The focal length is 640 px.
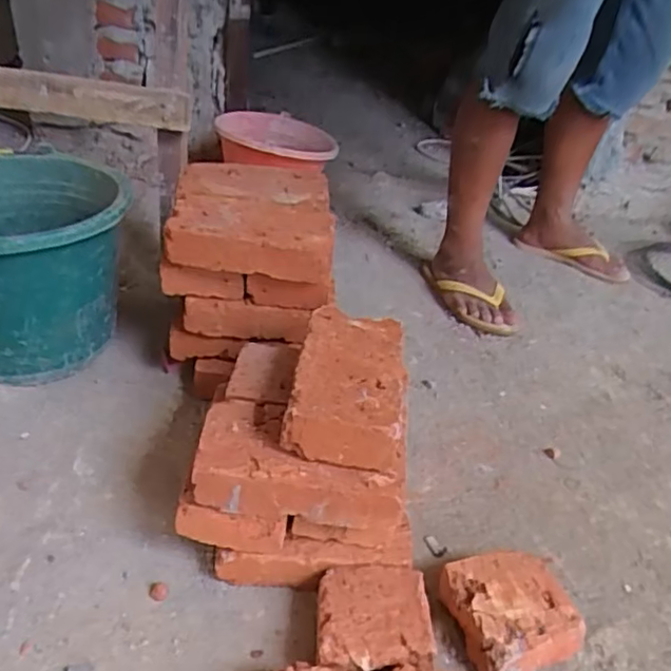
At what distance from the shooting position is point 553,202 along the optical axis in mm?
1156

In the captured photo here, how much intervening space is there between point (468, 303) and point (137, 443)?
551 mm

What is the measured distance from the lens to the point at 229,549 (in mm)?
608

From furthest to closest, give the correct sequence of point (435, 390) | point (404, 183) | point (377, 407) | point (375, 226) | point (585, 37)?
point (404, 183)
point (375, 226)
point (435, 390)
point (585, 37)
point (377, 407)

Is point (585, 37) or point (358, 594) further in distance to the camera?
point (585, 37)

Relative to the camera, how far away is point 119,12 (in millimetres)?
1404

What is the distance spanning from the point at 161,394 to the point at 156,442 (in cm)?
9.3

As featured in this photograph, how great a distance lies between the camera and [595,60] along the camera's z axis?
89.3cm

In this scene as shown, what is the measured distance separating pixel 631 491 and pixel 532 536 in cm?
15.9

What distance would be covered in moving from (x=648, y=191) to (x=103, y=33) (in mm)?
1242

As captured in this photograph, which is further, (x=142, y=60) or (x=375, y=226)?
(x=142, y=60)

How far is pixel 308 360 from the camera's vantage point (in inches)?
23.87

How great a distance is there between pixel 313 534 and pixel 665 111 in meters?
1.055

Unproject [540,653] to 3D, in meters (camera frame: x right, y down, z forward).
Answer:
(0.181, 0.281, 0.567)

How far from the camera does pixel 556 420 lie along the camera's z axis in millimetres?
874

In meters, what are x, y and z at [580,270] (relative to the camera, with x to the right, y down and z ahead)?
(0.451, -0.119, 1.180)

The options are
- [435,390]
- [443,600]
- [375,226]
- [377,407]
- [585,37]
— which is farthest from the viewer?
[375,226]

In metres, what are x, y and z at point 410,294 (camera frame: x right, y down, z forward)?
(0.126, -0.068, 1.069)

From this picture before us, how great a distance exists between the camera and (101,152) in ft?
4.868

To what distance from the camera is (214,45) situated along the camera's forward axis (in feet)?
4.344

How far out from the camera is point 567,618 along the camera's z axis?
575 mm

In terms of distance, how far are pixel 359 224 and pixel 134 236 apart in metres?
0.425

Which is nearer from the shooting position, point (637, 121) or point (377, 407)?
point (377, 407)
